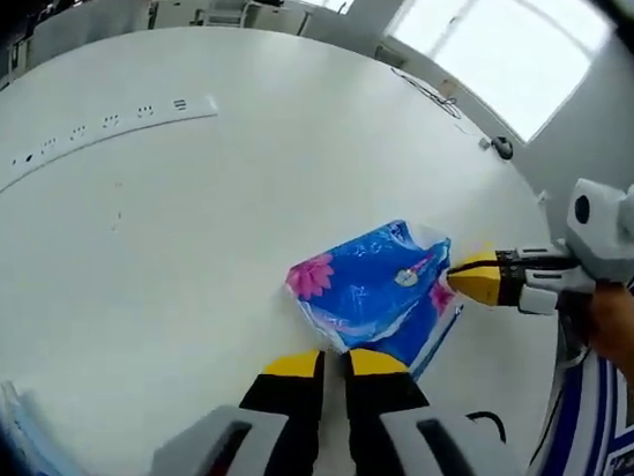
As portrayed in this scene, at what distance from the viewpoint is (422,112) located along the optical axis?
1.959 feet

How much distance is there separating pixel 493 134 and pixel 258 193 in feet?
6.905

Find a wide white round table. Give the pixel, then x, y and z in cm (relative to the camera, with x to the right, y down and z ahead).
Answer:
(188, 209), at (-9.1, -2.0, 15.4)

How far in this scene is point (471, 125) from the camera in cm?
107.1

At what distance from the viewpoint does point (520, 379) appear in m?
0.178

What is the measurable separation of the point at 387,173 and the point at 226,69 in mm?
302

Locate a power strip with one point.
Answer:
[110, 126]

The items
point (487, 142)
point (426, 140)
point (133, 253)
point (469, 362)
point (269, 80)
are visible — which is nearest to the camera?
point (133, 253)

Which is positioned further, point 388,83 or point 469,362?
point 388,83

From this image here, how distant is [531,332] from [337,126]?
0.421 meters

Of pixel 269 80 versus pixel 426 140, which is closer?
pixel 269 80

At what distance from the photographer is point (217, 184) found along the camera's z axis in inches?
6.92

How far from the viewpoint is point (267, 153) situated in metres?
0.218

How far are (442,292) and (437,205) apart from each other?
146 mm

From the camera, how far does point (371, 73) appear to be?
25.96 inches

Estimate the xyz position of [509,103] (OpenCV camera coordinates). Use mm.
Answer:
(1534, -1117, 1273)

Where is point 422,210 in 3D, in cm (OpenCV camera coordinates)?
(12.3, -3.3, 26.7)

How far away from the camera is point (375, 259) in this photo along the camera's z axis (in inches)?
6.72

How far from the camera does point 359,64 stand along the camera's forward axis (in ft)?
2.292
